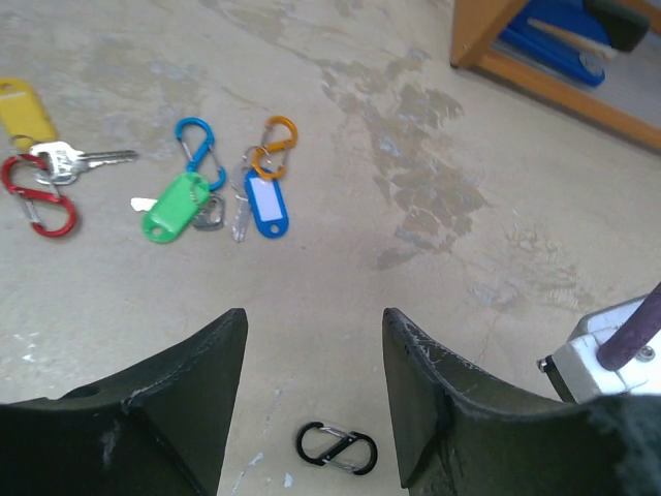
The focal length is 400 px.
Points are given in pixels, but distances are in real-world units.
The distance separating the spot at pixel <379, 427> and the spot at pixel <429, 181> is roughly 18.1 centimetres.
Comparing how far the green-tagged key at <172, 208> and the spot at pixel <429, 181> are from the camera, the farther is the spot at pixel <429, 181>.
distance from the spot at pixel <70, 106> to the green-tagged key at <172, 208> is roughly 8.8 centimetres
Of the spot at pixel <70, 106> and the spot at pixel <401, 431>, the camera is closer to the spot at pixel <401, 431>.
The distance from the camera to the spot at pixel <379, 427> comes out to 24.8 centimetres.
